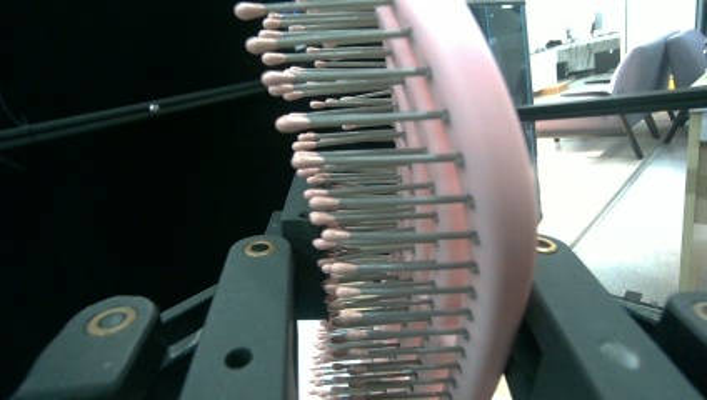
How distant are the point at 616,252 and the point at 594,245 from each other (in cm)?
10.7

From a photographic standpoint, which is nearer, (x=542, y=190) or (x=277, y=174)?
(x=277, y=174)

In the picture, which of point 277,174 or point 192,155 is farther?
point 277,174

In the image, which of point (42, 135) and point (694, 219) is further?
point (694, 219)

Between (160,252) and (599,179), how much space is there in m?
2.739

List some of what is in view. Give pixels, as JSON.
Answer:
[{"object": "brush", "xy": [467, 200]}]

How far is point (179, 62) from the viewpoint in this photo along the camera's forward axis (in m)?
1.010

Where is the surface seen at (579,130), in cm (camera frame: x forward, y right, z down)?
(305.1, 191.7, -58.4)

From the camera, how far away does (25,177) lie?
88.3 centimetres

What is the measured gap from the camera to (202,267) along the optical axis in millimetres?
1165

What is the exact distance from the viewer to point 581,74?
15.350ft

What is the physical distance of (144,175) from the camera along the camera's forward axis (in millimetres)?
1023

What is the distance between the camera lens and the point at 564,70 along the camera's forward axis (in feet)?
15.635

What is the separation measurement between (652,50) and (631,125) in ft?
2.868

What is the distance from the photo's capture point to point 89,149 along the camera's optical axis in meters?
0.935

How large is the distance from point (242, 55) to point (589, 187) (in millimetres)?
2373

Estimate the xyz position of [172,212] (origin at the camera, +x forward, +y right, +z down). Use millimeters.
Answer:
(1087, -543, 39)

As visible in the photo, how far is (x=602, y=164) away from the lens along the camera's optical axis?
277.9 centimetres
